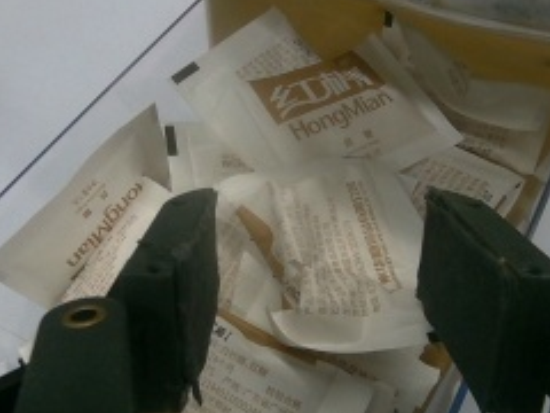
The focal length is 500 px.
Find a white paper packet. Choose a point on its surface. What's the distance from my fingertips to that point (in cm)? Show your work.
Where the fingertips would meet: at (313, 221), depth: about 11.2 cm
White paper packet: at (33, 265), depth: about 14.3 cm
Ahead = object depth - fingertip depth = 14.3 - 11.2 = 3.1 cm
Right of the fingertips: about -7.8 cm
Down from the fingertips: about 1.4 cm
Straight-line distance = sqrt(ahead^2 + right^2 + down^2) = sqrt(3.1^2 + (-7.8)^2 + 1.4^2) = 8.5 cm
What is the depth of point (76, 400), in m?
0.05
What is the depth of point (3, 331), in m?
0.18
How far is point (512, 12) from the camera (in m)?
0.11
